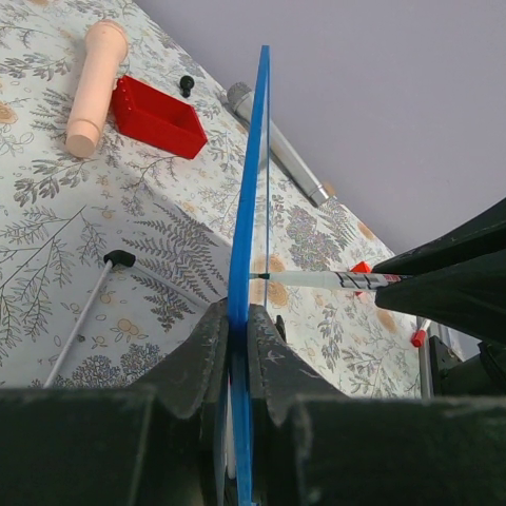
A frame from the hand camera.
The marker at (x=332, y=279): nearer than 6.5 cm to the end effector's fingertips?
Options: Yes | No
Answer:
No
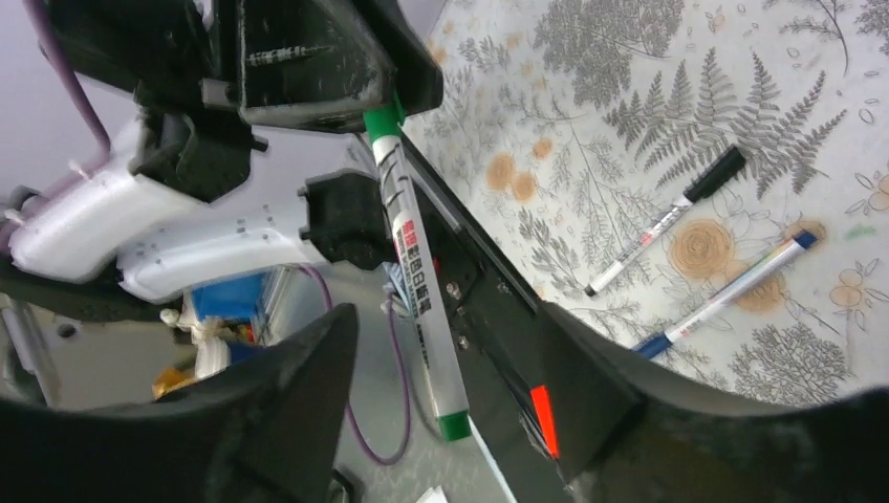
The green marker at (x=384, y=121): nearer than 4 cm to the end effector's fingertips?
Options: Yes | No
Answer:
No
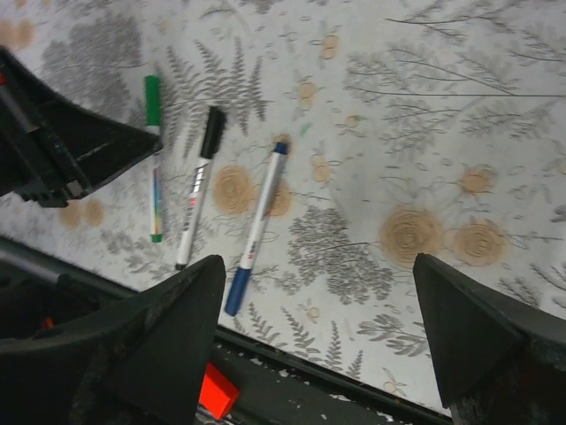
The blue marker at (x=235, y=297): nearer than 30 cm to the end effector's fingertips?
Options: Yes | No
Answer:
Yes
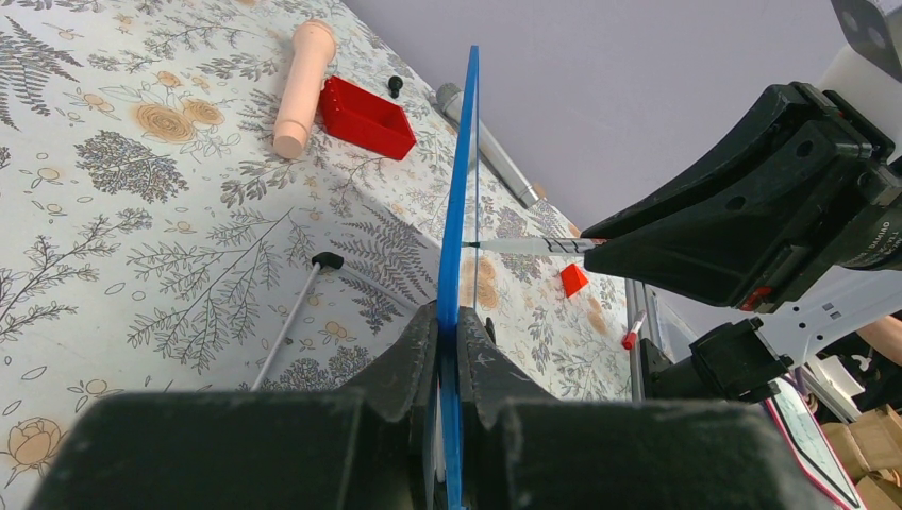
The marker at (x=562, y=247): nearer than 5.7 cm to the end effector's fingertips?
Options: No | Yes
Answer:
No
